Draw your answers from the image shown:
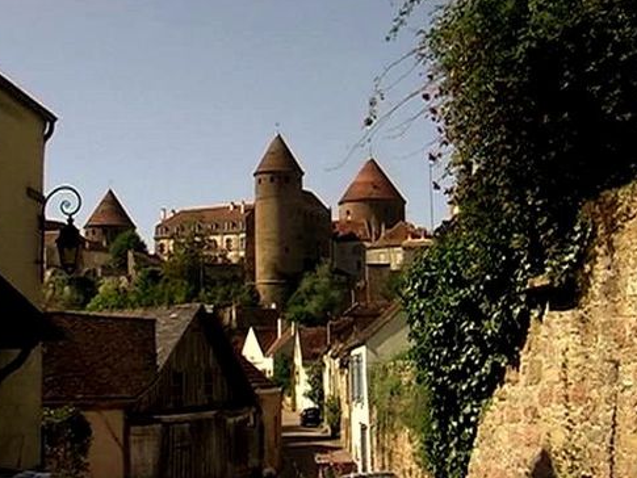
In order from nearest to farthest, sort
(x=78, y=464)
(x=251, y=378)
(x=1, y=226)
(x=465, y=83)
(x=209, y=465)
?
1. (x=465, y=83)
2. (x=1, y=226)
3. (x=78, y=464)
4. (x=209, y=465)
5. (x=251, y=378)

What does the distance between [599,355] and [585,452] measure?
0.86 m

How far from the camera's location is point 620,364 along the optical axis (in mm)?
8308

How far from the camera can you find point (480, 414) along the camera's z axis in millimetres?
11352

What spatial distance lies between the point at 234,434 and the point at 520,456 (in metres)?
27.5

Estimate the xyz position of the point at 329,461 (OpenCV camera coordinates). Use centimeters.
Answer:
(33, 708, 3354)

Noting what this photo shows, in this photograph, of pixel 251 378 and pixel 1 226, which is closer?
pixel 1 226

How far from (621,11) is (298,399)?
6579 cm

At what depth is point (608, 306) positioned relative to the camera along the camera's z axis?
8.54 meters

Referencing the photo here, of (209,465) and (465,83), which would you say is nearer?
(465,83)

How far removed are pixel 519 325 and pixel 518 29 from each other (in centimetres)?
285

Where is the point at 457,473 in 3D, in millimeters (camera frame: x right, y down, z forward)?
(1594, 2684, 12093)

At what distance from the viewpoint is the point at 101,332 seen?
111 feet

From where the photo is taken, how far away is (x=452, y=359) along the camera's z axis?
461 inches

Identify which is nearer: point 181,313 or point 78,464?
point 78,464

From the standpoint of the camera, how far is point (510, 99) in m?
9.24

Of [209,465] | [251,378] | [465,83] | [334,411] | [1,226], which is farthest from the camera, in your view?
[334,411]

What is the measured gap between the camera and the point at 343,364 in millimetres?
45721

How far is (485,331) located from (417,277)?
197cm

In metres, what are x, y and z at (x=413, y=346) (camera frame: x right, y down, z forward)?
(1.18, 1.33, 13.14)

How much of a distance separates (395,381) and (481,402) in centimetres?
900

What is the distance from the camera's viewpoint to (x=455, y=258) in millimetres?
11521

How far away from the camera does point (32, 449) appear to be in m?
15.4
